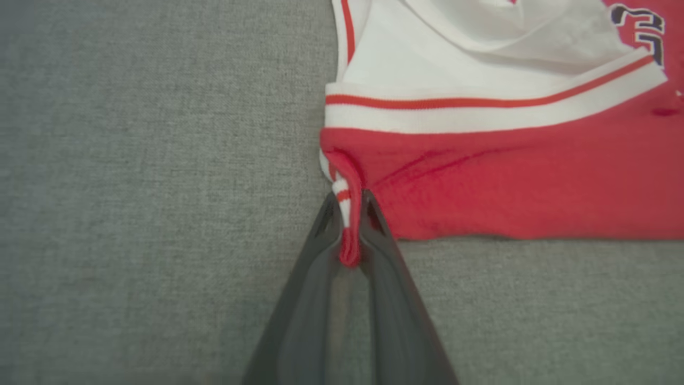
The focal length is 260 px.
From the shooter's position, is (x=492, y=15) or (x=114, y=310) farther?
(x=492, y=15)

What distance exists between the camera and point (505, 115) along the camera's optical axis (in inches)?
4.45

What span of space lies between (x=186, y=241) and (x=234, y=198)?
0.021 meters

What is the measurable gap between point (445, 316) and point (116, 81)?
158mm

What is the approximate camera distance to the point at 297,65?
0.112 meters

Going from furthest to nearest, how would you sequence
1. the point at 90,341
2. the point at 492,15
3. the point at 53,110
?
1. the point at 492,15
2. the point at 53,110
3. the point at 90,341

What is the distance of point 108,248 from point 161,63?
7.7 centimetres

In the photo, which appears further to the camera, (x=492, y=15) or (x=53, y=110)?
(x=492, y=15)

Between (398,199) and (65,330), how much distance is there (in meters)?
0.121

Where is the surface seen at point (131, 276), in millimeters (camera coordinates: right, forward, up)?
(-70, 84, -31)

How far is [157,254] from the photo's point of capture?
8.6 cm

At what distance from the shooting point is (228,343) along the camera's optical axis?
8.2cm

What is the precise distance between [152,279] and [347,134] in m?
0.085

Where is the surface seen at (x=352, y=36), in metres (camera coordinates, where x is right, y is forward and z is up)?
(0.005, 0.120, 0.069)

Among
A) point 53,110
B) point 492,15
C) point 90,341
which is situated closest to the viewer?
point 90,341

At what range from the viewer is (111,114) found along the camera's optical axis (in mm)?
99

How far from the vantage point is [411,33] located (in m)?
0.124

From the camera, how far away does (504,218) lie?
100 mm

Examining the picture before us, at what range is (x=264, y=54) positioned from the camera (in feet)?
0.370

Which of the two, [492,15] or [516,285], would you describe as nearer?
[516,285]

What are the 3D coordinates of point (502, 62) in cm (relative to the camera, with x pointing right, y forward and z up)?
(7.8, 12.4, 5.9)

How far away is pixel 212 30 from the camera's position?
115 mm

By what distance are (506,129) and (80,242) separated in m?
0.168
